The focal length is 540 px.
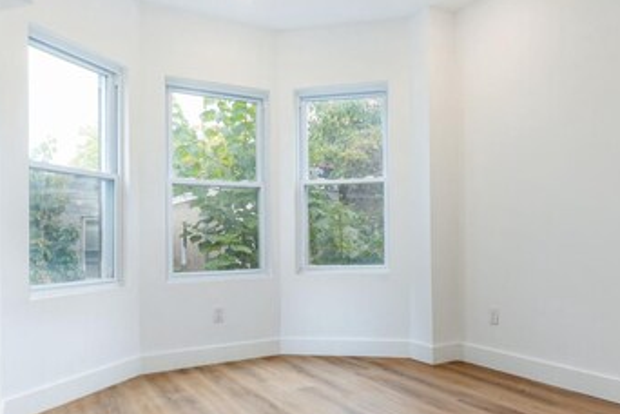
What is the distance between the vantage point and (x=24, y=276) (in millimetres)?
3326

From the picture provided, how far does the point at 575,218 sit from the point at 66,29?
3.29 metres

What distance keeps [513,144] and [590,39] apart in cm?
83

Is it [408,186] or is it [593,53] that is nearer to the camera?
[593,53]

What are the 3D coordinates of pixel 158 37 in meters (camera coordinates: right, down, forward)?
(-1.08, -1.24, 4.38)

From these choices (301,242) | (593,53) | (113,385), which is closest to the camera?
(593,53)

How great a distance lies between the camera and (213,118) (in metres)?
4.63

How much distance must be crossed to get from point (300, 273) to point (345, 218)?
1.94ft

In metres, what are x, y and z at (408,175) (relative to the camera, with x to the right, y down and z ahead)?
(0.81, -0.25, 4.31)

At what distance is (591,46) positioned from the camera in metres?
3.07

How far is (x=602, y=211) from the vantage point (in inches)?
116

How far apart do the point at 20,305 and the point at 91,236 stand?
75 centimetres

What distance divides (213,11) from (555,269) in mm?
3174

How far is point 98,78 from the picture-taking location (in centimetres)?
408

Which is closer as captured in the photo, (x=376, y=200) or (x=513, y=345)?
(x=513, y=345)

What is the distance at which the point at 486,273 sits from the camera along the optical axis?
385 cm

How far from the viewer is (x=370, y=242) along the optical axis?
176 inches

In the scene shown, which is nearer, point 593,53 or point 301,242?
point 593,53

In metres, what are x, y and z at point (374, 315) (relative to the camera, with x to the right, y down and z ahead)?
(0.54, 0.88, 4.35)

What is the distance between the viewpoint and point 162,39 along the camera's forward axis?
14.4ft

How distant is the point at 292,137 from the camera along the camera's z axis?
15.2ft

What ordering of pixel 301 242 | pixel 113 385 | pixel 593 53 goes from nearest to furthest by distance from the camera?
1. pixel 593 53
2. pixel 113 385
3. pixel 301 242

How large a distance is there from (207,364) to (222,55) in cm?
242
